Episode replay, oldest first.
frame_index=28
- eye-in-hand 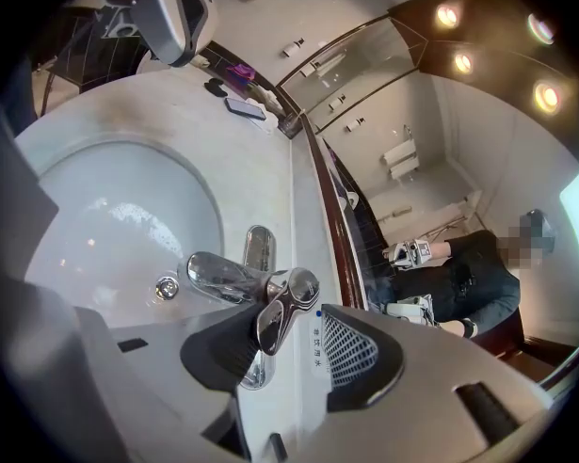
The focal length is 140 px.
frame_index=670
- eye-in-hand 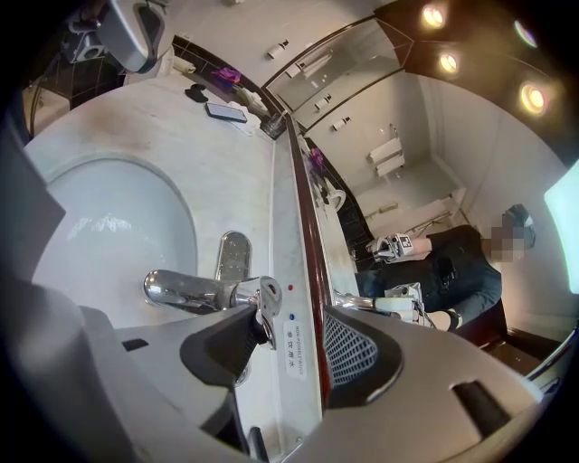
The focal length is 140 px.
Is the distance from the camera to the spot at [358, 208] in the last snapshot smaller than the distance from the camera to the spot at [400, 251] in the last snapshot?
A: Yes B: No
B: No

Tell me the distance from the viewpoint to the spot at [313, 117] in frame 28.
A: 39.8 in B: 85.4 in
A: 39.8 in

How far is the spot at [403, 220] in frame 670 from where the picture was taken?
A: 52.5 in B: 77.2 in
A: 52.5 in

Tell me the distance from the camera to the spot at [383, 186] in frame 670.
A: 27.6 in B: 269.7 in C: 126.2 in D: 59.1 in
D: 59.1 in

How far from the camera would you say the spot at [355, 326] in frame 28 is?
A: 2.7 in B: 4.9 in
A: 2.7 in

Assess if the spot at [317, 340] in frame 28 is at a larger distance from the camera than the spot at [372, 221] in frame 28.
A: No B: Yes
A: No

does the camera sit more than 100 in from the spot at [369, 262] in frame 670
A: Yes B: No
B: No

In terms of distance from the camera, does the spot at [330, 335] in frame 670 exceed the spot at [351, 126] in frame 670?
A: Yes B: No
B: No

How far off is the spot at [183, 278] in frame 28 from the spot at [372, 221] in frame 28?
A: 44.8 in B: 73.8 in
B: 73.8 in

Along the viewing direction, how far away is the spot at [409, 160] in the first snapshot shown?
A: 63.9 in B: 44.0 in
B: 44.0 in

